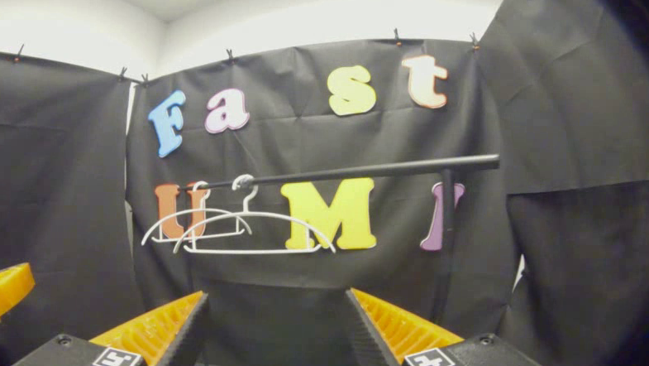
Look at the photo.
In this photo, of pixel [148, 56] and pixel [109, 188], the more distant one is pixel [148, 56].
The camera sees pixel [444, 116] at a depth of 97 cm.
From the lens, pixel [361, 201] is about 97 cm away.
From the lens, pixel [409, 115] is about 99 cm away.
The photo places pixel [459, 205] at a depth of 94 cm.
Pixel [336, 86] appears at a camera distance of 104 cm.
